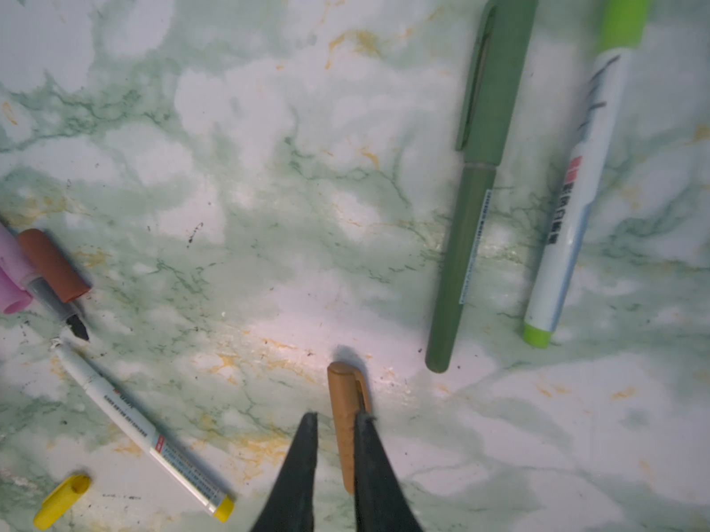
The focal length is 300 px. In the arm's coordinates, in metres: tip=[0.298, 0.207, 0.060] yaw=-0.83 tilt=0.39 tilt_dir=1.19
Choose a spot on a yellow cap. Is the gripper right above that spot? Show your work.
Yellow cap: pixel (61, 502)
Where the gripper would land: (345, 364)
Error right in the picture ≈ -0.170 m
Error up in the picture ≈ -0.094 m
Picture right, in the arm's axes = (cos(yaw), sin(yaw)) = (cos(-0.83), sin(-0.83)) = (0.675, -0.738)
Picture up, in the arm's axes = (-sin(yaw), cos(yaw)) = (0.738, 0.675)
Move = error right × picture right + error up × picture up = -0.170 × (0.675, -0.738) + (-0.094) × (0.738, 0.675) = (-0.184, 0.062) m
Target = tip + move = (0.298, 0.207) + (-0.184, 0.062) = (0.114, 0.269) m
Length of the move = √((-0.184)² + 0.062²) = 0.194 m
Lined up (within 0.02 m)? 0.194 ≥ 0.02, so no
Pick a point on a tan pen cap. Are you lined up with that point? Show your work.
Tan pen cap: pixel (344, 396)
Where the gripper would land: (345, 364)
Error right in the picture ≈ 0.000 m
Error up in the picture ≈ -0.013 m
Picture right, in the arm's axes = (cos(yaw), sin(yaw)) = (cos(-0.83), sin(-0.83)) = (0.675, -0.738)
Picture up, in the arm's axes = (-sin(yaw), cos(yaw)) = (0.738, 0.675)
Move = error right × picture right + error up × picture up = 0.000 × (0.675, -0.738) + (-0.013) × (0.738, 0.675) = (-0.010, -0.009) m
Target = tip + move = (0.298, 0.207) + (-0.010, -0.009) = (0.288, 0.198) m
Length of the move = √((-0.010)² + (-0.009)²) = 0.013 m
Lined up (within 0.02 m)? 0.013 < 0.02, so yes
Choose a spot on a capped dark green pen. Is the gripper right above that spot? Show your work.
Capped dark green pen: pixel (469, 221)
Where the gripper would land: (345, 364)
Error right in the picture ≈ 0.048 m
Error up in the picture ≈ 0.060 m
Picture right, in the arm's axes = (cos(yaw), sin(yaw)) = (cos(-0.83), sin(-0.83)) = (0.675, -0.738)
Picture up, in the arm's axes = (-sin(yaw), cos(yaw)) = (0.738, 0.675)
Move = error right × picture right + error up × picture up = 0.048 × (0.675, -0.738) + 0.060 × (0.738, 0.675) = (0.077, 0.005) m
Target = tip + move = (0.298, 0.207) + (0.077, 0.005) = (0.375, 0.212) m
Length of the move = √(0.077² + 0.005²) = 0.077 m
Lined up (within 0.02 m)? 0.077 ≥ 0.02, so no
